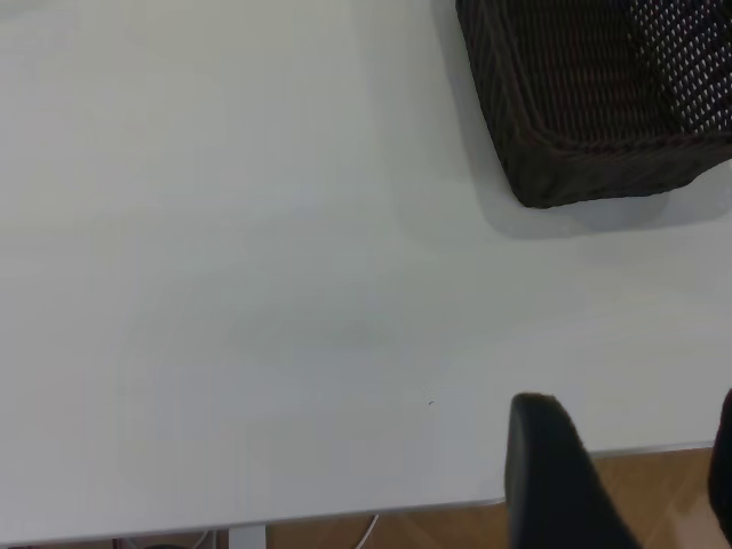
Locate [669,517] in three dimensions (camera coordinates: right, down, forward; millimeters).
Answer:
(545, 434, 1305)

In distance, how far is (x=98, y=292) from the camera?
1.689ft

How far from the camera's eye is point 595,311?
1.686 feet

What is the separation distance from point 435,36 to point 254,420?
376mm

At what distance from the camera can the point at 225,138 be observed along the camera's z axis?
57.7cm

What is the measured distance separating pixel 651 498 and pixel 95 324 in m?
1.146

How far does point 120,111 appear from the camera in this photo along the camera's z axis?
1.928 ft

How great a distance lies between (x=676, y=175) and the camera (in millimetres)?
517

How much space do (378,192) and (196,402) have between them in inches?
8.35

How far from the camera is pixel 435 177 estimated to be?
56.3 centimetres

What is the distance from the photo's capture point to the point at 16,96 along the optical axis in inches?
23.34

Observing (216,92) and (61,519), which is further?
(216,92)

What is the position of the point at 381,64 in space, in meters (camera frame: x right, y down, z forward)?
(0.007, -0.191, 0.615)

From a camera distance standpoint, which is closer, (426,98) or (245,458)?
(245,458)

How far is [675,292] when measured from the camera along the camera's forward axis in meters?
0.522

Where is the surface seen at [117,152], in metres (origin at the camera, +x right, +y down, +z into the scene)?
(-0.207, -0.105, 0.569)

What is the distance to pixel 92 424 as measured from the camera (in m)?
0.472

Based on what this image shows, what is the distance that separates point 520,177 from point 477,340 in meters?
0.126

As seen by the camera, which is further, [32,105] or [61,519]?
[32,105]

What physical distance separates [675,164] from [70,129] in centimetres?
46.7

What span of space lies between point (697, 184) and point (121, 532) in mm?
492
